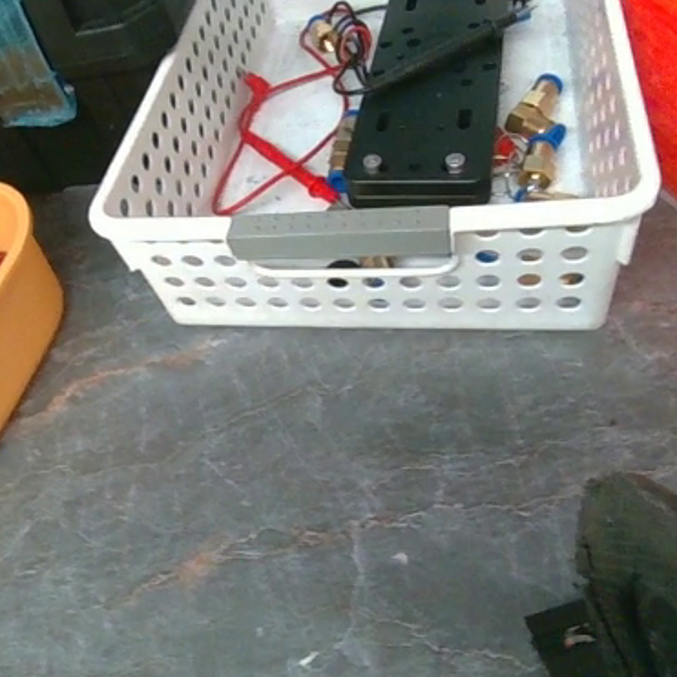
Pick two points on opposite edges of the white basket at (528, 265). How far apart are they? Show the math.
True span ≈ 20.7 cm
Edges: (105, 180), (634, 71)
Apparent span = √((634 − 105)² + (180 − 71)²) = 540 px
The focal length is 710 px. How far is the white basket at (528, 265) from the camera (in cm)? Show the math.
Depth = focal length × true span ÷ apparent span = 710 × 20.7 ÷ 540 = 27.2 cm
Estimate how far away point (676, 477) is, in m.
0.24
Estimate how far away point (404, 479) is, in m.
0.27
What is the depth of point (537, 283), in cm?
26.3
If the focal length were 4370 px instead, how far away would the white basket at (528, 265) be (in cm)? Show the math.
Depth = focal length × true span ÷ apparent span = 4370 × 20.7 ÷ 540 = 167.5 cm
